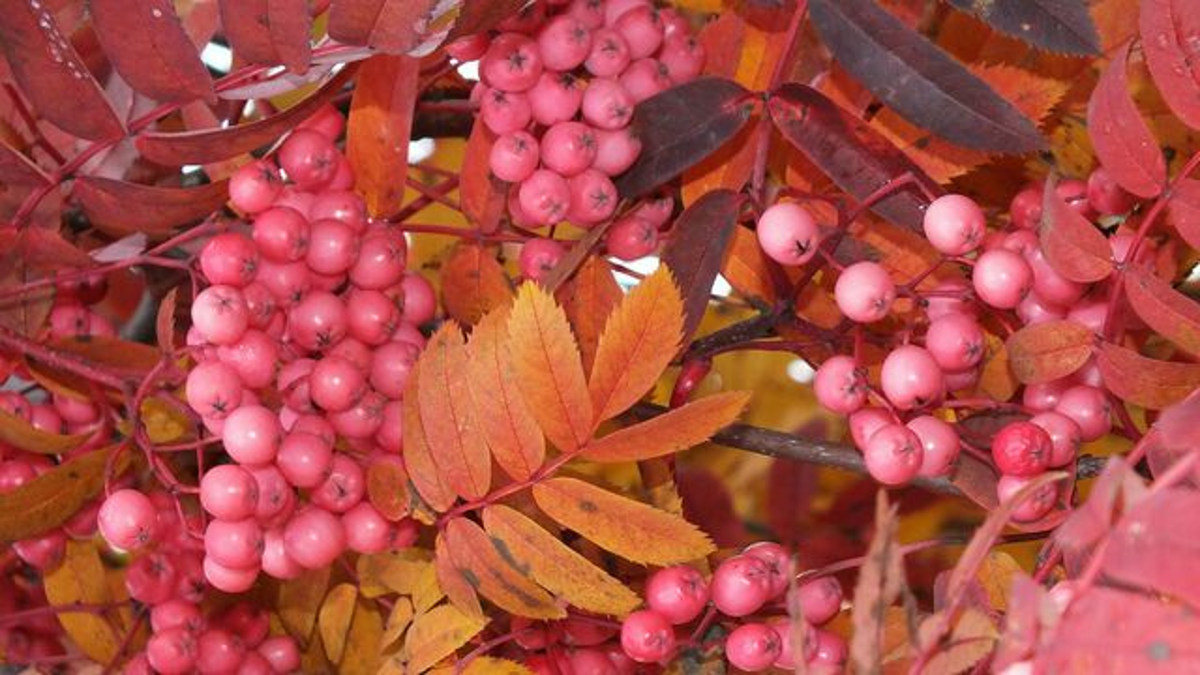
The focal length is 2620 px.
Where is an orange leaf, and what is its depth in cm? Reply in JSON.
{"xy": [621, 524], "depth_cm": 39.6}
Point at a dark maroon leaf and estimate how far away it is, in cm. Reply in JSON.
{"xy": [235, 135], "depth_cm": 42.2}
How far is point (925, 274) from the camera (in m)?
0.41
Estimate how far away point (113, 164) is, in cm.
47.4
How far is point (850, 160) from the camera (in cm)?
41.7
